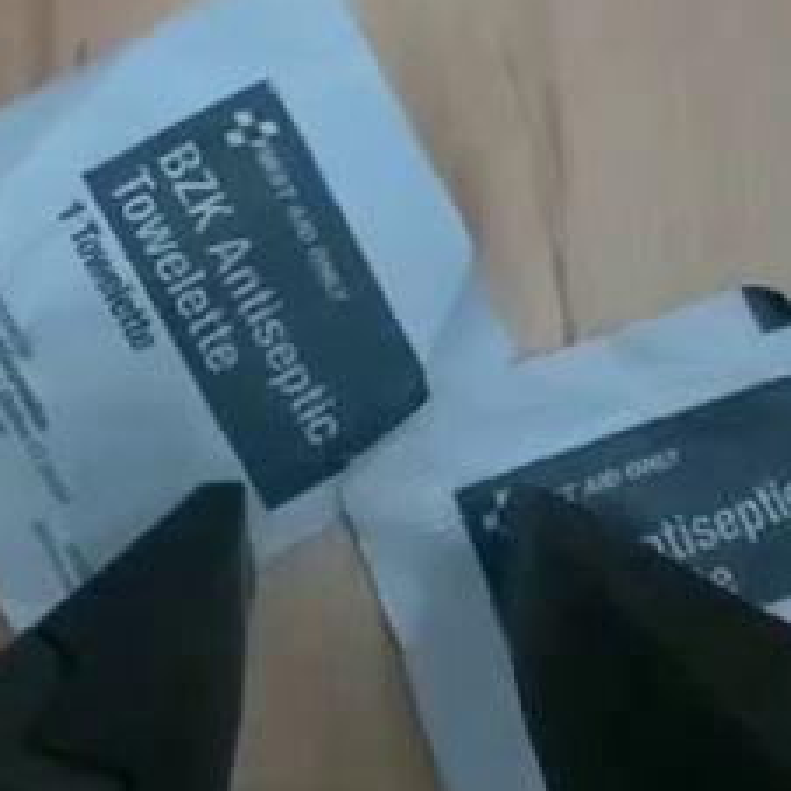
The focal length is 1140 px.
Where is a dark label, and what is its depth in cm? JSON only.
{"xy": [239, 243], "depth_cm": 10.6}
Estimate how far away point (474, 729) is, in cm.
10.1
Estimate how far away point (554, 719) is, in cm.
9.1
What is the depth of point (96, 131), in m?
0.107
